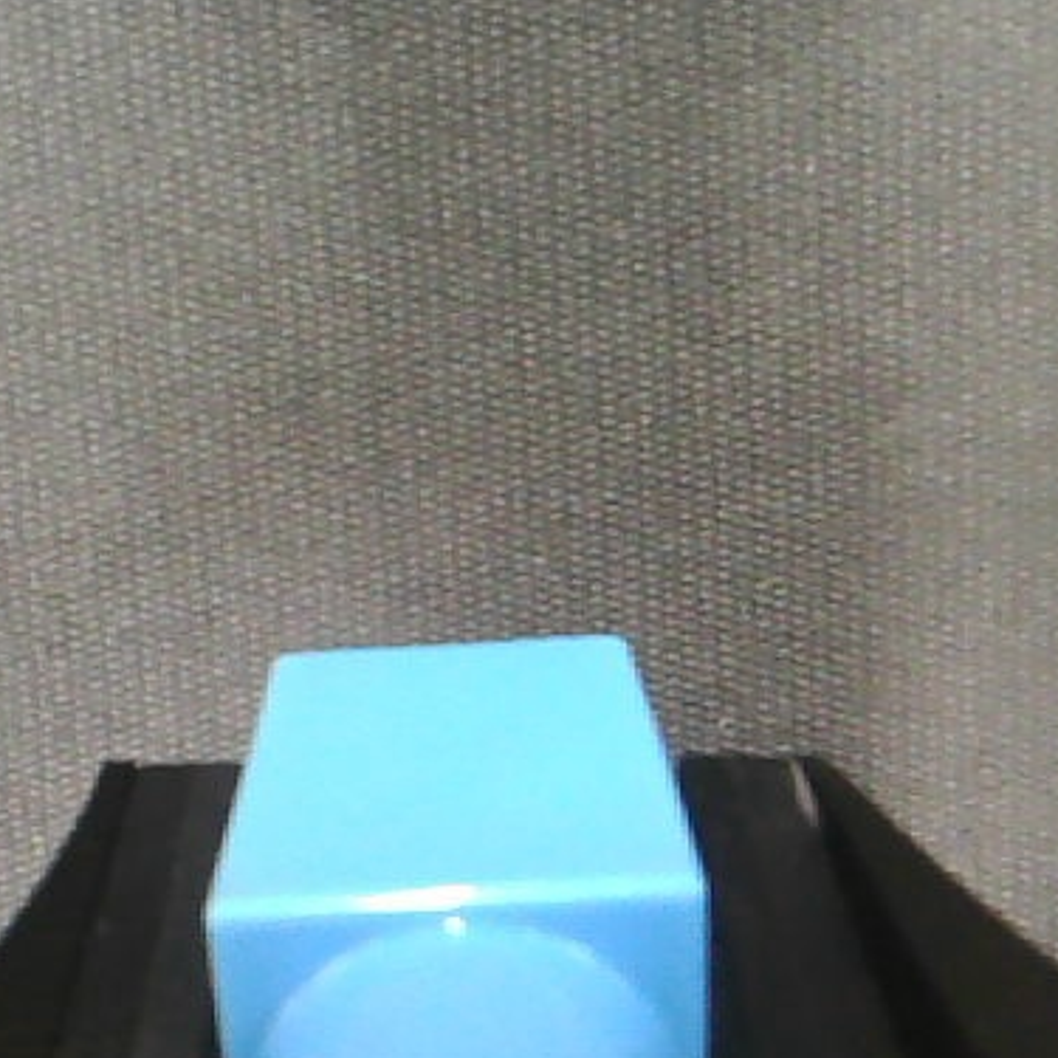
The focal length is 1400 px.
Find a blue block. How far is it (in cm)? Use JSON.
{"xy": [455, 898], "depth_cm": 8.1}
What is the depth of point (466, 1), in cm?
17.5
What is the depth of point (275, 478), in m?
0.184
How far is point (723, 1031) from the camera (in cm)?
8.2
